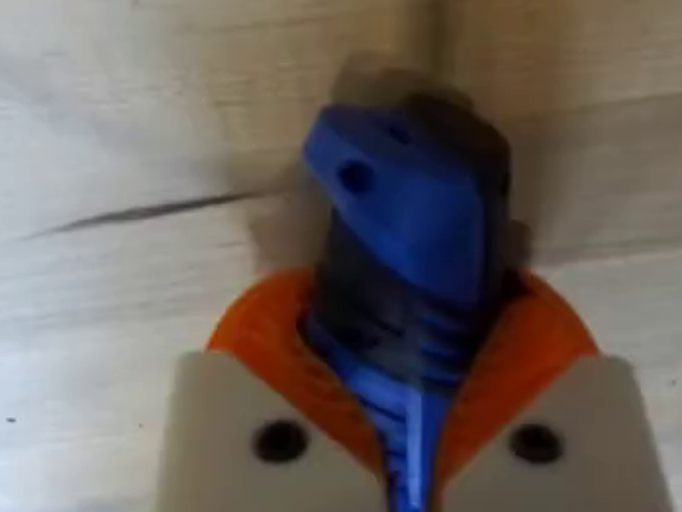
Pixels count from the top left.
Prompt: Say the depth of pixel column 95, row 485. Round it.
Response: 0.25 m

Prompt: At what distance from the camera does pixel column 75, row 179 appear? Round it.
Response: 0.19 m

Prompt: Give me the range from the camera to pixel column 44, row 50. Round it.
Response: 0.17 m

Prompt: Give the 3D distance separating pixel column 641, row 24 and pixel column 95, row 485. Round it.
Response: 0.22 m

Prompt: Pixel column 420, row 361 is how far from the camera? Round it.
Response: 0.17 m

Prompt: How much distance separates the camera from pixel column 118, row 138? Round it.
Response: 0.18 m

